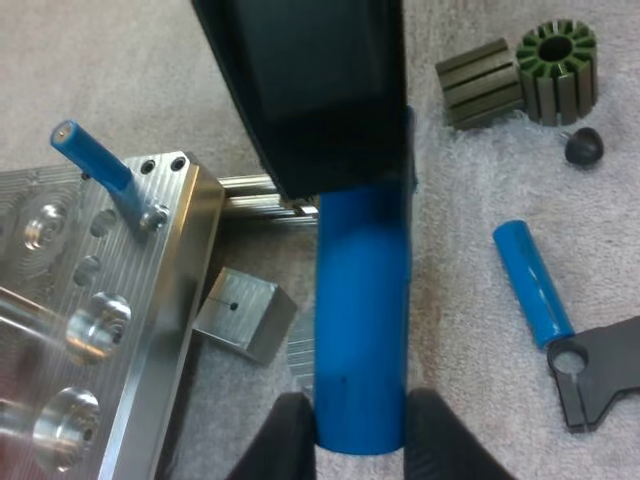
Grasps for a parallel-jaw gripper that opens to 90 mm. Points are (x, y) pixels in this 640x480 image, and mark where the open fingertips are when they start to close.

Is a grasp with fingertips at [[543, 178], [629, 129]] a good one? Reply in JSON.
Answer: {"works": true}

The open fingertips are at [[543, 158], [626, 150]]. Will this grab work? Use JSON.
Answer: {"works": true}

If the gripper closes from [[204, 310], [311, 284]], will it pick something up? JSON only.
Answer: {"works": false, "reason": "blocked"}

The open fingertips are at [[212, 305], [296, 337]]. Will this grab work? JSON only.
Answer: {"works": false, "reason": "blocked"}

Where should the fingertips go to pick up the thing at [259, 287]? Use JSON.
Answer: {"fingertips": [[234, 386], [273, 261]]}

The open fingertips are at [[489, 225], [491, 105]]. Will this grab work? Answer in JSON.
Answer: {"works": false, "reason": "finger_hits_object"}

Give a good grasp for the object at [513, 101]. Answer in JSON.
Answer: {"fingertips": [[519, 147], [520, 38]]}

